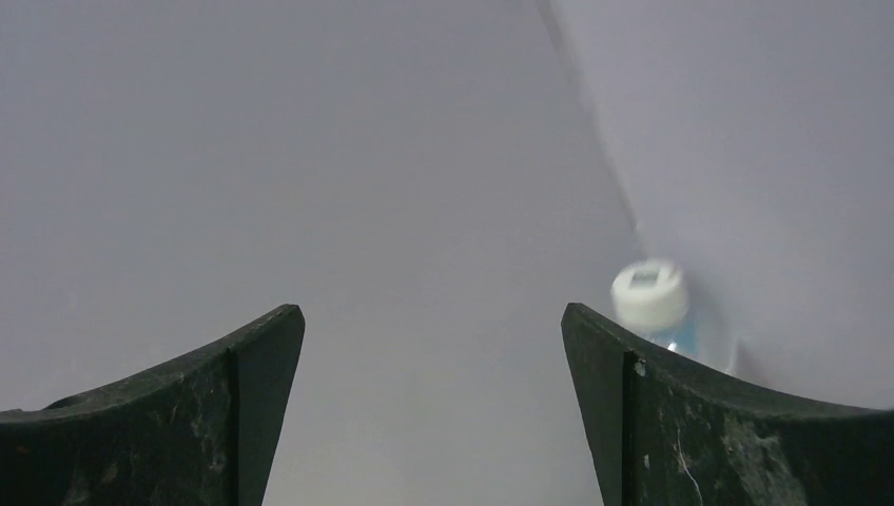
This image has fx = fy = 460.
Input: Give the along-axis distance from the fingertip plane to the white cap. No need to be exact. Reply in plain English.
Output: Roughly 3 centimeters ahead of the tips.
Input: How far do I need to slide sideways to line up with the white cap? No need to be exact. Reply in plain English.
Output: Best guess: 10 centimeters to the right.
